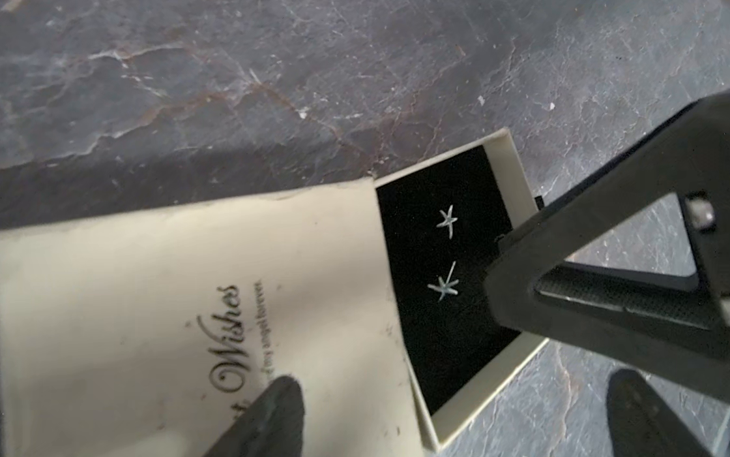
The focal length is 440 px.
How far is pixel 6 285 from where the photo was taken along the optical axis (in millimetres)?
96

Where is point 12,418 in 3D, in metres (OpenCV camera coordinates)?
(-0.059, 0.029, 0.095)

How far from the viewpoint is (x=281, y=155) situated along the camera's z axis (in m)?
0.156

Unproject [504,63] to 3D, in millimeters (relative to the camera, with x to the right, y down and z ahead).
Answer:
(72, -80, 208)

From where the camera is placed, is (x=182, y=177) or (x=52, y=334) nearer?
(x=52, y=334)

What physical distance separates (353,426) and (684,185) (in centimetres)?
9.8

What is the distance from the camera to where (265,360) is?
11.2cm

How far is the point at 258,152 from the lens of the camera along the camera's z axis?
0.152 metres

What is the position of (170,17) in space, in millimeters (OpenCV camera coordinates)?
(-60, -63, 145)

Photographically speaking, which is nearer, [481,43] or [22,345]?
[22,345]

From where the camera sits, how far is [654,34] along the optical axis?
28.9 cm

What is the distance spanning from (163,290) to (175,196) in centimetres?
4.4

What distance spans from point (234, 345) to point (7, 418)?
3.6 centimetres

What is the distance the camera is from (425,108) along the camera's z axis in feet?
0.603

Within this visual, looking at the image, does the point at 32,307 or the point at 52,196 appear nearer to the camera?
the point at 32,307

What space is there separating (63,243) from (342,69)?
10.3 centimetres

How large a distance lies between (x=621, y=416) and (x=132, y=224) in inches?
4.23

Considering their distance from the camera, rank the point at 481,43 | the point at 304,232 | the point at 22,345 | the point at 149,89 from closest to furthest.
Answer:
the point at 22,345 < the point at 304,232 < the point at 149,89 < the point at 481,43

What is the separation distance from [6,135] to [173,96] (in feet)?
0.123

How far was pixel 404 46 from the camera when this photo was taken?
18.2 centimetres

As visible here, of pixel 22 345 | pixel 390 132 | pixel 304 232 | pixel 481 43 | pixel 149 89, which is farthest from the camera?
pixel 481 43

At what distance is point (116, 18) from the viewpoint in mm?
138

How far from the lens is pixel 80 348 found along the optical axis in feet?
0.326
